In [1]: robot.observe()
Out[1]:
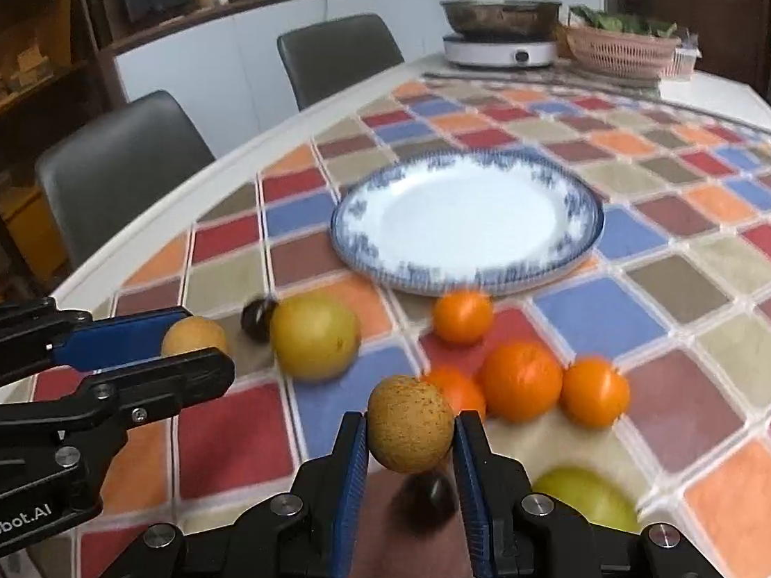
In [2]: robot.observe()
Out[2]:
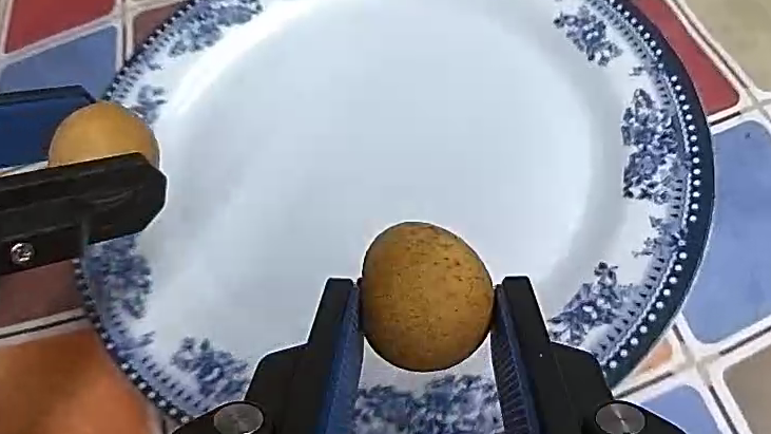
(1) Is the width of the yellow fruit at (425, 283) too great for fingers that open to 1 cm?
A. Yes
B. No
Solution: A
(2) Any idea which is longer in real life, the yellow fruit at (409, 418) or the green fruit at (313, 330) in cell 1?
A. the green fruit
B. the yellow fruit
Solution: A
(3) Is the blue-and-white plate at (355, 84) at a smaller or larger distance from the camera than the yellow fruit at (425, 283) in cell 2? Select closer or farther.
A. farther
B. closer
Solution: A
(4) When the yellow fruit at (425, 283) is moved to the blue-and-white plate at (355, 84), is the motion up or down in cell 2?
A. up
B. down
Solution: A
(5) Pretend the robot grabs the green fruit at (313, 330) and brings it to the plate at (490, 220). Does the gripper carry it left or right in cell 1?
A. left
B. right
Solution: B
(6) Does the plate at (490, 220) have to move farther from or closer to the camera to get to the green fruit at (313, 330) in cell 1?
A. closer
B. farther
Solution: A
